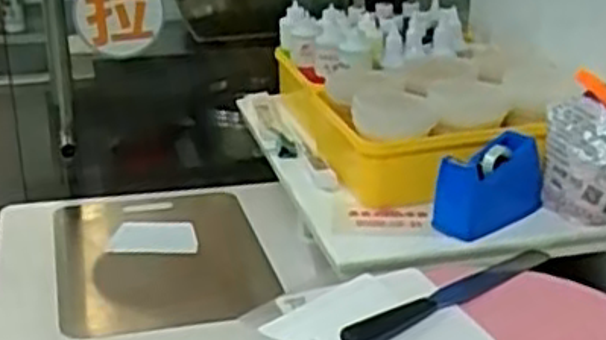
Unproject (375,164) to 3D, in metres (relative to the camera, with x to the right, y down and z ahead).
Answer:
(0.089, -0.006, 1.110)

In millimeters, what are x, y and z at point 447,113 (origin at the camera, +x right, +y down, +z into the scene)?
(179, -71, 1134)

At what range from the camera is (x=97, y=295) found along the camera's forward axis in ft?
3.97

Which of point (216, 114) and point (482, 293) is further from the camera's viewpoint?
point (216, 114)

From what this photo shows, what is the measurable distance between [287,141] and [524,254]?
1.254 ft

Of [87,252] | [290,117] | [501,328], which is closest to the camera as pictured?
[501,328]

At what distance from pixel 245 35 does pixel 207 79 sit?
17.7 centimetres

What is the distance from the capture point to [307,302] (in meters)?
0.90

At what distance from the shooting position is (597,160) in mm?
1036

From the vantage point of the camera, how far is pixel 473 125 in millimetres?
1109

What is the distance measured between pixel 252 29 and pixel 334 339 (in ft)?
6.08

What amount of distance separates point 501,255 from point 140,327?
0.46 metres

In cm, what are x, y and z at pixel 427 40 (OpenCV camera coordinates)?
(18.8, -19.6, 138.2)

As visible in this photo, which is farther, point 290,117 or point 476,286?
point 290,117

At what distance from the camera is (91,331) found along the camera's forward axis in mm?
1145

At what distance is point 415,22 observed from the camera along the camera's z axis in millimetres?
1392

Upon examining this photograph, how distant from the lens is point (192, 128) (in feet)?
9.00

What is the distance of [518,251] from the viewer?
1.03 m

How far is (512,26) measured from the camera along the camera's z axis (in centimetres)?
141.0

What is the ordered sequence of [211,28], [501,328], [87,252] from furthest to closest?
[211,28] → [87,252] → [501,328]

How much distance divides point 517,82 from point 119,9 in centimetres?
65.2

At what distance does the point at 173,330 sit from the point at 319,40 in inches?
19.34

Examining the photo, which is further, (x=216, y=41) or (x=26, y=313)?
(x=216, y=41)
